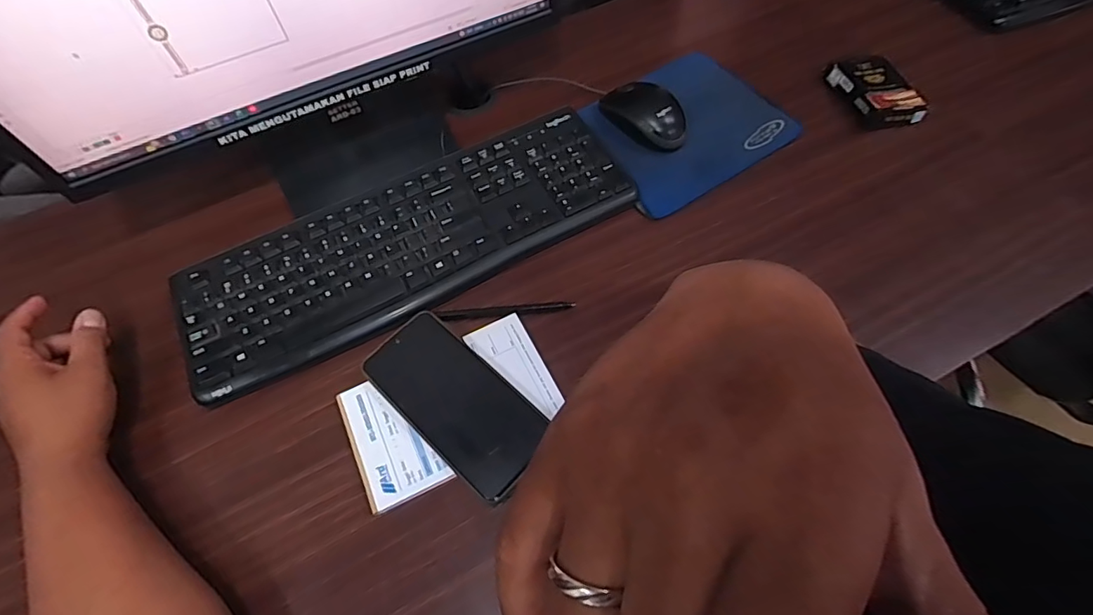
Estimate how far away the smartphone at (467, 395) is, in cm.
41.3
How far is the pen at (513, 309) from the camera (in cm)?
46.4
